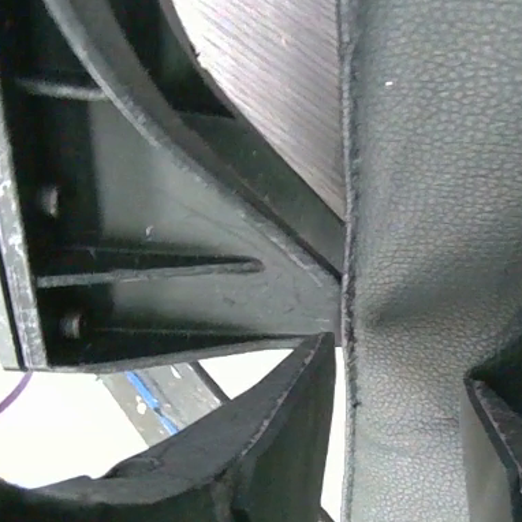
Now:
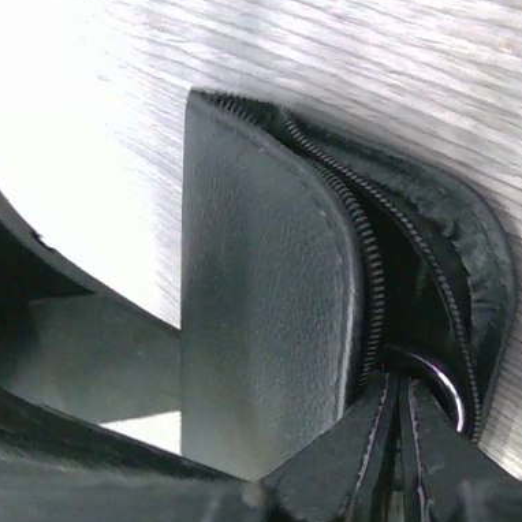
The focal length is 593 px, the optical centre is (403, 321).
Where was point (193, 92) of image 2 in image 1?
out of view
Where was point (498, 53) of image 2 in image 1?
out of view
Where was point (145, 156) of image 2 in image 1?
out of view
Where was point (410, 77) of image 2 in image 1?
out of view
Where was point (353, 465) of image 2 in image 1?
on the gripper
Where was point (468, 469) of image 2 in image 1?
on the gripper
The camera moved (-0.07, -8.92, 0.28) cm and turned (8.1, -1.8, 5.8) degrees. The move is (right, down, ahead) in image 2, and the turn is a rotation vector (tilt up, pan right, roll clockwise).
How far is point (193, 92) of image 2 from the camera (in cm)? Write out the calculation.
Match in image 1: out of view, so can't triangulate
Depth ≈ 17.5 cm
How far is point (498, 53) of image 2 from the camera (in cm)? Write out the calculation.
Match in image 1: out of view, so can't triangulate
Depth ≈ 11.9 cm
